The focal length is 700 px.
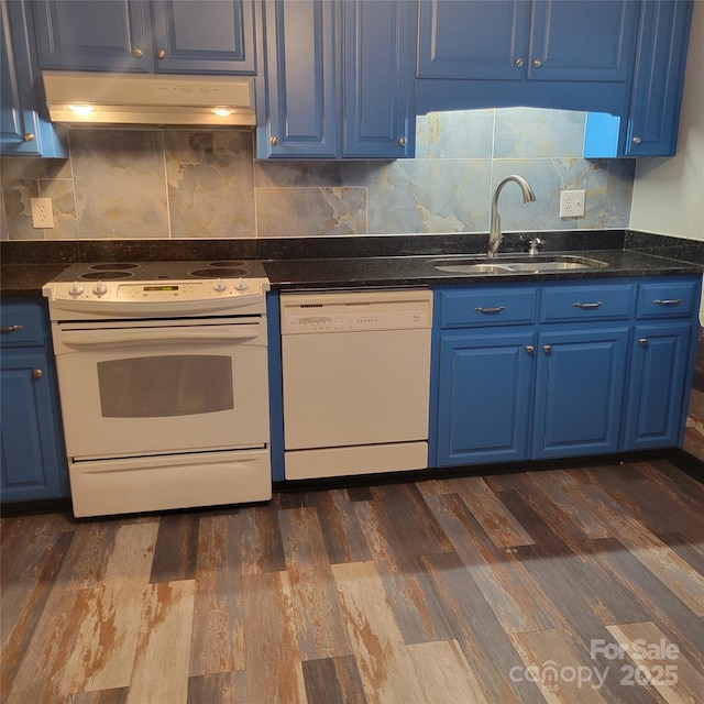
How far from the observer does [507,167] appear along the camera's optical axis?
3250 mm

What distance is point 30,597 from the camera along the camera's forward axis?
7.18 feet

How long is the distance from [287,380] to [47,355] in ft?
2.85

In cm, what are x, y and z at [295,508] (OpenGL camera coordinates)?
(-22, -62, -275)

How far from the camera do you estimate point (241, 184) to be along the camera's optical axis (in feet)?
10.00

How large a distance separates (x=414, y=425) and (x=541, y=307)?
2.31 ft

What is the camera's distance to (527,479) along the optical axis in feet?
9.89

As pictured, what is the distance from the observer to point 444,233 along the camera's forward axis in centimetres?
327

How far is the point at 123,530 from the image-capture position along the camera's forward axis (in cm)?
259

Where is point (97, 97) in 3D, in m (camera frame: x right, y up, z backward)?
(-0.91, 0.91, -2.50)

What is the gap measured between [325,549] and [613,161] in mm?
2295

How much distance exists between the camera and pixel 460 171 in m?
3.22

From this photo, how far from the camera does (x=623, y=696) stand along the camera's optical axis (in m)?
1.78

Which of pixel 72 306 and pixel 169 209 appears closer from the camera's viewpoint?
pixel 72 306

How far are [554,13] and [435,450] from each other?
1839 millimetres

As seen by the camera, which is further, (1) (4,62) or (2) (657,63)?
(2) (657,63)

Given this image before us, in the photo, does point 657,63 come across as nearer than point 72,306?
No

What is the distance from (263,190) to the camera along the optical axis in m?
3.07

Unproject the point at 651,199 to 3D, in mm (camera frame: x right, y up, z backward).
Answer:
(1412, 718, -3297)

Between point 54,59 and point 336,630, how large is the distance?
2.17 m

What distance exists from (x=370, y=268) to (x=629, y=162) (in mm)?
1487
